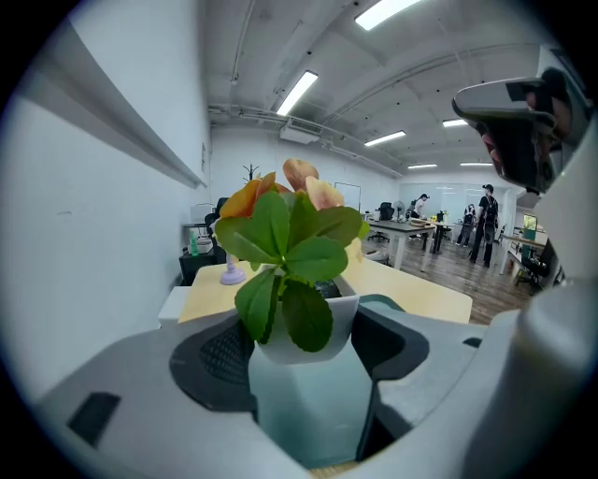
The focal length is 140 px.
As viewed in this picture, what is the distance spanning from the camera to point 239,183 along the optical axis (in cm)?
346.0

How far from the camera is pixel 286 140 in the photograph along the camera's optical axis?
12.106ft

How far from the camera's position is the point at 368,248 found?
3.401 metres

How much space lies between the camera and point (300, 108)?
2.833 m

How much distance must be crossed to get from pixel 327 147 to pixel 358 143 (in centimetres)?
158.1

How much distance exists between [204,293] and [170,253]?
1478 mm

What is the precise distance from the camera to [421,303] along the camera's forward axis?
0.244m

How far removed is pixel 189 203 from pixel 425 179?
8.682 metres

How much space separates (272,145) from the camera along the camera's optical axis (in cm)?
356.1

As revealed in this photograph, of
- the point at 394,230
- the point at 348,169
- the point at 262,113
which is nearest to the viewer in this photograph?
the point at 394,230

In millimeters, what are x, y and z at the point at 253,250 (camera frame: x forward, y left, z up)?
(65, 22, -6)

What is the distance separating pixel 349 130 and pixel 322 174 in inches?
72.29

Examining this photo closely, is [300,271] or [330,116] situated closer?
[300,271]

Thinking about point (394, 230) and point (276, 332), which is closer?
point (276, 332)

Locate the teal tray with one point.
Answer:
(314, 402)

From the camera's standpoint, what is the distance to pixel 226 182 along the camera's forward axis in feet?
10.840

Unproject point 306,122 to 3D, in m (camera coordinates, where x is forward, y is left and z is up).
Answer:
(2.851, -0.151, 2.787)

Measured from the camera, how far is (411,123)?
2970 millimetres

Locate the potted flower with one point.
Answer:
[299,281]
